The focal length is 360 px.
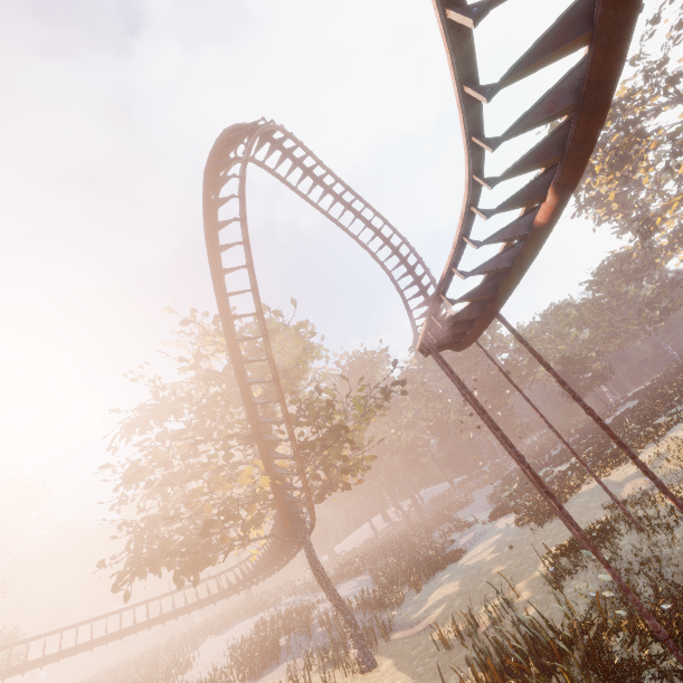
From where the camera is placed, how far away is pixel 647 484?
18855 mm

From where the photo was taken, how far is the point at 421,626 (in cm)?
1856

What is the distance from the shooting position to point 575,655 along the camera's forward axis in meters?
8.92

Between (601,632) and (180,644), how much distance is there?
44243 mm

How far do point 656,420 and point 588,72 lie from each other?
111 feet

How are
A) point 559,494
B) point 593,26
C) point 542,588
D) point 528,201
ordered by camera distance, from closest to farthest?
1. point 593,26
2. point 528,201
3. point 542,588
4. point 559,494

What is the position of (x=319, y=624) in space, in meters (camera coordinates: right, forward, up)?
(-1.64, 26.56, -20.74)

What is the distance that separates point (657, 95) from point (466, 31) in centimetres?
3978

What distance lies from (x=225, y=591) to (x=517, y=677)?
87.7 ft

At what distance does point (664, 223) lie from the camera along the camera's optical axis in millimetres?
50377

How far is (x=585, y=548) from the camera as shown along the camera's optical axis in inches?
563

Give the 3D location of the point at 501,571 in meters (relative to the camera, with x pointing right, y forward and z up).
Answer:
(8.46, 19.00, -12.19)

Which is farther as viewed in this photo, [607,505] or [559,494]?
[559,494]

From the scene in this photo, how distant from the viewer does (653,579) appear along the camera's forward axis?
11.4 meters

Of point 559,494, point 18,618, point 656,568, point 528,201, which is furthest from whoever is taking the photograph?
point 18,618

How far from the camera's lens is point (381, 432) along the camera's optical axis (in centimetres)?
6280

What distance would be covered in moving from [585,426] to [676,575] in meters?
44.6

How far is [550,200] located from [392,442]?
2215 inches

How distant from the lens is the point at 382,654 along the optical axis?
686 inches

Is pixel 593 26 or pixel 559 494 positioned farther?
pixel 559 494

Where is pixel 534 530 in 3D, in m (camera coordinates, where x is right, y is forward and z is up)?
(11.65, 21.57, -11.38)

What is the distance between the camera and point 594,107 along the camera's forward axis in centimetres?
405

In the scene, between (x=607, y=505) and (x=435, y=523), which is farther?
(x=435, y=523)
